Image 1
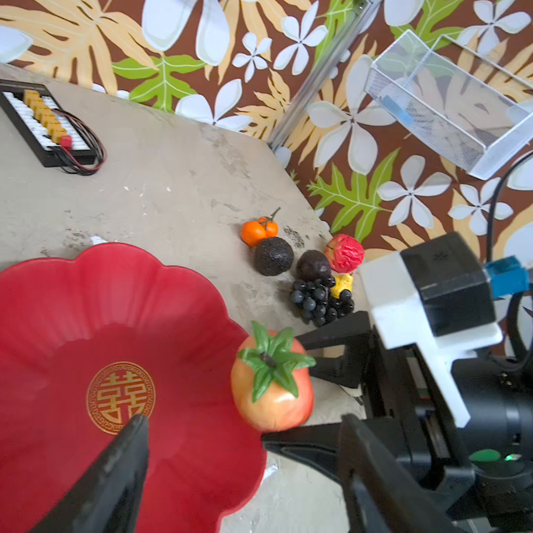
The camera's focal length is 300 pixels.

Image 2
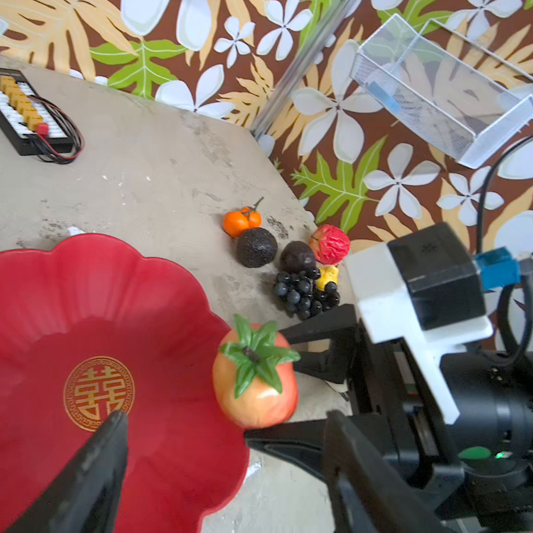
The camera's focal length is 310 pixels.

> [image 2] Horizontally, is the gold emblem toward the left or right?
left
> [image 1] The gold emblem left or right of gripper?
left
